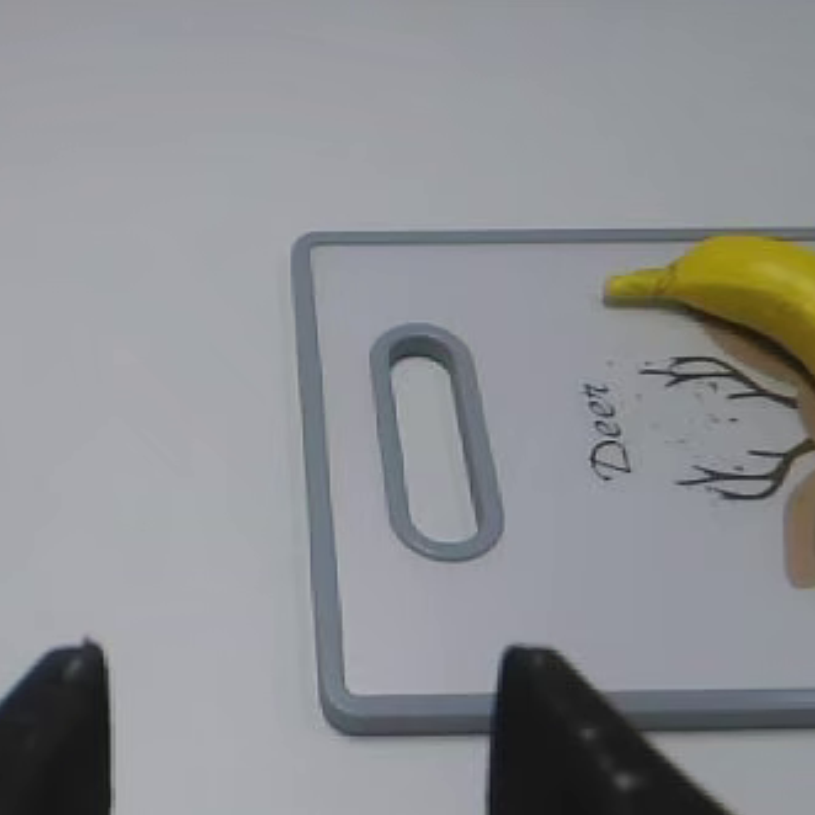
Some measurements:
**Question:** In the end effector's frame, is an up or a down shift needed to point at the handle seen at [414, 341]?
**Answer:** down

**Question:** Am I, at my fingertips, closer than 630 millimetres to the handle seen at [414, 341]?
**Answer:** yes

